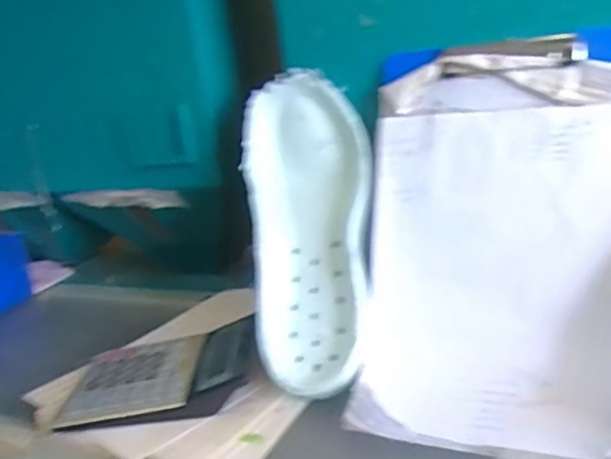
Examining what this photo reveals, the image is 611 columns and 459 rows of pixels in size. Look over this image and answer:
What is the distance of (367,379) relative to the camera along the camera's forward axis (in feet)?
1.71

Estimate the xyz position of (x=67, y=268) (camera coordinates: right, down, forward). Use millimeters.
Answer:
(-418, 69, 1069)

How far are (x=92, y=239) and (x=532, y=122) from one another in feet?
2.67

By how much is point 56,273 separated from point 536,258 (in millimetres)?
830

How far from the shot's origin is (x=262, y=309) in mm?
568

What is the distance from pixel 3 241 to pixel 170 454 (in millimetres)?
630

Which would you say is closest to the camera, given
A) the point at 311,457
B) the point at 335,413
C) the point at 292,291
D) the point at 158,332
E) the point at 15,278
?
the point at 311,457

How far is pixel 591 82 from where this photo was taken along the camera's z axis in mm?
515

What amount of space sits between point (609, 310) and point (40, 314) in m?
0.77

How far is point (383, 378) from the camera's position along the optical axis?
0.52 metres

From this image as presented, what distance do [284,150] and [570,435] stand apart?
1.219 feet

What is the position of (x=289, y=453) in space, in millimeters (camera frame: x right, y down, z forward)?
(-12, 176, 477)

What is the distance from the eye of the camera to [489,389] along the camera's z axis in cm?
49.4

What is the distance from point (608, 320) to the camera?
0.47 metres

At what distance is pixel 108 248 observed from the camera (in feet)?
3.67

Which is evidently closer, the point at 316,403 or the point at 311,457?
the point at 311,457

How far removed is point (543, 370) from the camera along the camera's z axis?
1.588 feet

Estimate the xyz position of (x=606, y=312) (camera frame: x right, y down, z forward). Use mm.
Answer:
(234, 64, 472)

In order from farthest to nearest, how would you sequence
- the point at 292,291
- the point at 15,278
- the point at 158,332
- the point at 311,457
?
1. the point at 15,278
2. the point at 158,332
3. the point at 292,291
4. the point at 311,457

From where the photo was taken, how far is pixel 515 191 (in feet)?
1.68

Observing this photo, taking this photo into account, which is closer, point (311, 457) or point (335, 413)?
point (311, 457)

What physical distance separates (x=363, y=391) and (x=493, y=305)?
0.13m

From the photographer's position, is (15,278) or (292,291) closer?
(292,291)
